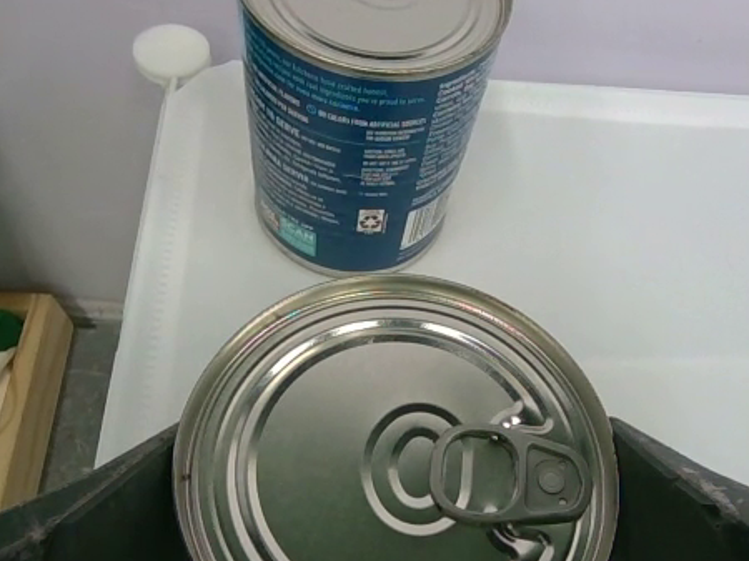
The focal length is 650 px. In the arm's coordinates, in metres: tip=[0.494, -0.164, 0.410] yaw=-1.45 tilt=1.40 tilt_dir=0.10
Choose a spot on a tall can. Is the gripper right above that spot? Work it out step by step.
Tall can: pixel (368, 42)
Going straight down, the gripper lands at: (399, 432)
Gap right in the picture ≈ -0.011 m
Gap up in the picture ≈ 0.114 m
Picture right, in the arm's axes = (cos(yaw), sin(yaw)) = (cos(-1.45), sin(-1.45)) = (0.121, -0.993)
Picture up, in the arm's axes = (-sin(yaw), cos(yaw)) = (0.993, 0.121)
Move = gap right × picture right + gap up × picture up = -0.011 × (0.121, -0.993) + 0.114 × (0.993, 0.121) = (0.112, 0.025) m
Target = tip + move = (0.494, -0.164) + (0.112, 0.025) = (0.606, -0.139) m
Length of the move = √(0.112² + 0.025²) = 0.115 m
Lined up (within 0.02 m)? 0.115 ≥ 0.02, so no
